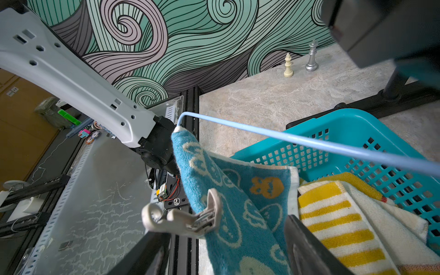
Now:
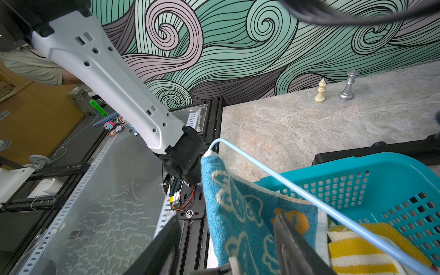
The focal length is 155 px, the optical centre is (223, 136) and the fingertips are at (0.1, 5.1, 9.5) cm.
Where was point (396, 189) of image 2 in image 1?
[351, 141]
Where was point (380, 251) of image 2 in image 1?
[338, 192]
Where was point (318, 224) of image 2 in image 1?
[291, 184]
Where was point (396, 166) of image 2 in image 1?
[349, 120]
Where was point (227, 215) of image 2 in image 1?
[202, 178]
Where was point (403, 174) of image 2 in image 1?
[355, 126]
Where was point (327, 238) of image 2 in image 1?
[297, 193]
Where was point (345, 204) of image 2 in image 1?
[315, 163]
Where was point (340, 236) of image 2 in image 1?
[306, 188]
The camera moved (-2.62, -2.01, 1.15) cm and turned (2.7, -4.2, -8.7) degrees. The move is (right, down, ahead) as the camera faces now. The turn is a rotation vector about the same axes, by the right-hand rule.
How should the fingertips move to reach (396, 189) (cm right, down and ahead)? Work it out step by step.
Same point in image 1: (351, 141)
Lens distortion: small
Without the rotation = (351, 141) rotated by (-2.7, 4.2, 8.7) degrees = (369, 171)
Parallax in x = 369 - 396 = -27 px
Pixels from centre = 369 - 223 = 146 px
Depth = (focal length × move right - pixels from centre × move ahead) / parallax = (155 × (-2.62) - 146 × 1.15) / (-27) = (-406.1 - 167.9) / (-27) = -574 / (-27) = 21.3 cm
Right of the camera ≈ 23.8 cm
Down from the camera ≈ 7.0 cm
Offset = (right, down, depth) - fingertips = (23.8, 7.0, 21.3) - (0.1, 5.1, 9.5) = (23.7, 1.9, 11.8) cm
Would the fingertips close on that exact spot? no
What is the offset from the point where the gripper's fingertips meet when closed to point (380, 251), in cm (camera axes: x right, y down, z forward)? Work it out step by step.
Same point in image 1: (338, 192)
Lens distortion: small
Without the rotation = (338, 192) rotated by (-2.7, 4.2, 8.7) degrees = (348, 223)
Parallax in x = 348 - 380 = -32 px
Pixels from centre = 348 - 223 = 125 px
Depth = (focal length × move right - pixels from centre × move ahead) / parallax = (155 × (-2.62) - 125 × 1.15) / (-32) = (-406.1 - 143.75) / (-32) = -549.85 / (-32) = 17.2 cm
Right of the camera ≈ 17.5 cm
Down from the camera ≈ 12.0 cm
Offset = (right, down, depth) - fingertips = (17.5, 12.0, 17.2) - (0.1, 5.1, 9.5) = (17.4, 6.9, 7.7) cm
Would the fingertips close on that exact spot? no
